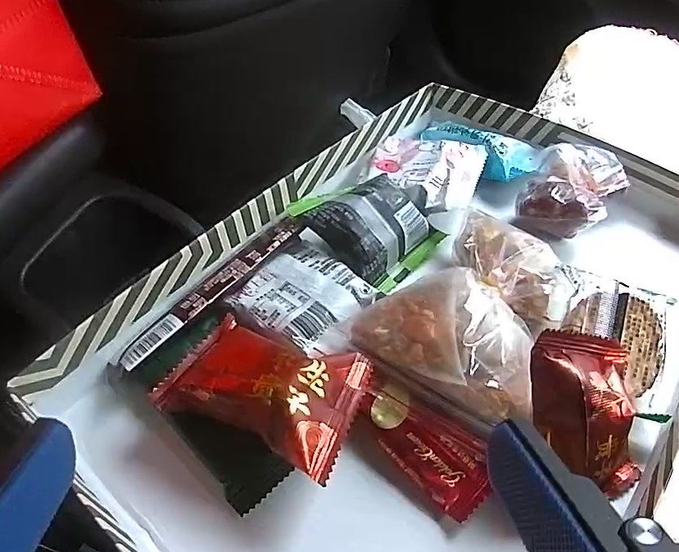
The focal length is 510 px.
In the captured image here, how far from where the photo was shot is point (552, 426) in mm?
155

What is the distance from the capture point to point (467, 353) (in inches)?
6.87

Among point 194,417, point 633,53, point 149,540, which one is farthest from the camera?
point 633,53

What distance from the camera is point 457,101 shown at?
276 millimetres

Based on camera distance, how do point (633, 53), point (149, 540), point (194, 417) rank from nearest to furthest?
point (149, 540) → point (194, 417) → point (633, 53)

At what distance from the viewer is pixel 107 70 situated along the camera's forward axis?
23.7 centimetres

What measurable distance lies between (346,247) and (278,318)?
47 mm

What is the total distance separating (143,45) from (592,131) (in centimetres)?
28.5

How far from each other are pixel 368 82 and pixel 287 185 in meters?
0.24

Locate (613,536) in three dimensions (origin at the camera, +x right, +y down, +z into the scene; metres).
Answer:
(0.047, 0.043, 0.067)

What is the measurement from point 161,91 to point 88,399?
0.540 feet

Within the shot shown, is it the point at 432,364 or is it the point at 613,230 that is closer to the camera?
the point at 432,364

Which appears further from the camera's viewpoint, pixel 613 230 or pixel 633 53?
pixel 633 53

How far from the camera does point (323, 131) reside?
15.58 inches

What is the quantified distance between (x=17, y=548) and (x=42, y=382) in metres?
0.14

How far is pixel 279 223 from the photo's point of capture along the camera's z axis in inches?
9.76

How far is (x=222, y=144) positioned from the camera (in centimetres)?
29.6

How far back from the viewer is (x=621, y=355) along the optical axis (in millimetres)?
160

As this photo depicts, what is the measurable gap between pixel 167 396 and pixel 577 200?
202 millimetres

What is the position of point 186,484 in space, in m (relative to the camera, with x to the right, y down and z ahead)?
(-0.057, 0.081, 0.176)

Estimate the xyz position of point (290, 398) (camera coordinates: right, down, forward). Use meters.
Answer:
(-0.016, 0.040, 0.160)

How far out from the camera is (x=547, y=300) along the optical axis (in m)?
0.18
